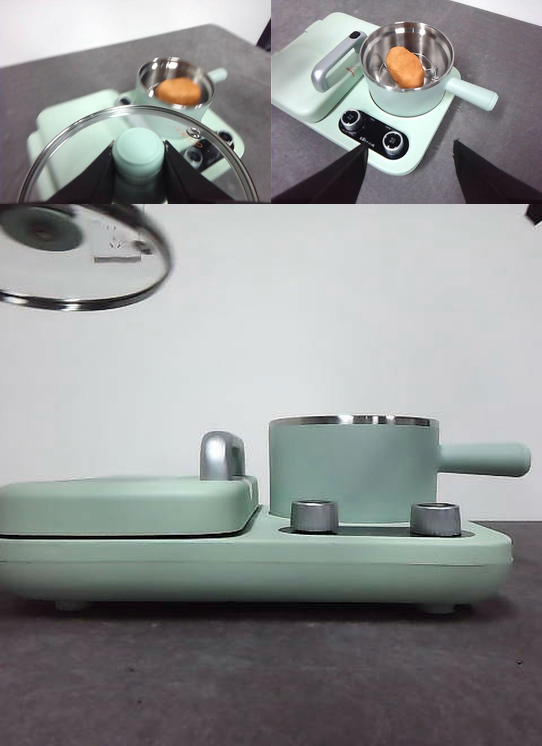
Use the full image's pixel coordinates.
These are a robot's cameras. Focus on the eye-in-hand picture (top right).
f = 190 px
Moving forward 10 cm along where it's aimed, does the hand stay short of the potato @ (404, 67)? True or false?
true
